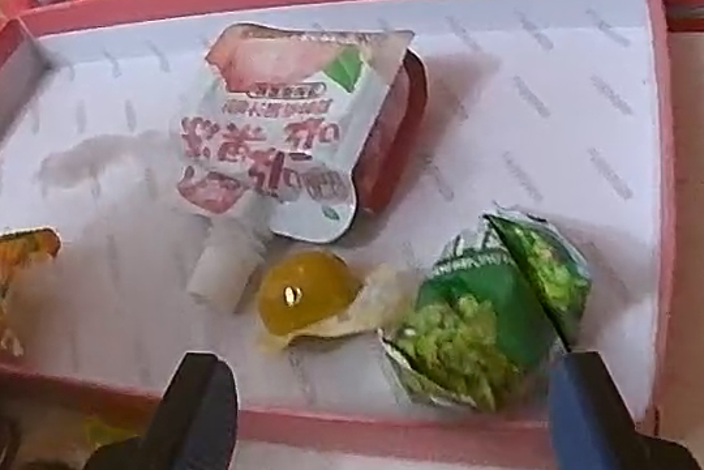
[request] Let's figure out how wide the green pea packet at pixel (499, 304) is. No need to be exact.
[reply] 0.05 metres.
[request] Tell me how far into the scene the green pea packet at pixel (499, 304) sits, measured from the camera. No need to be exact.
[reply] 0.17 metres.
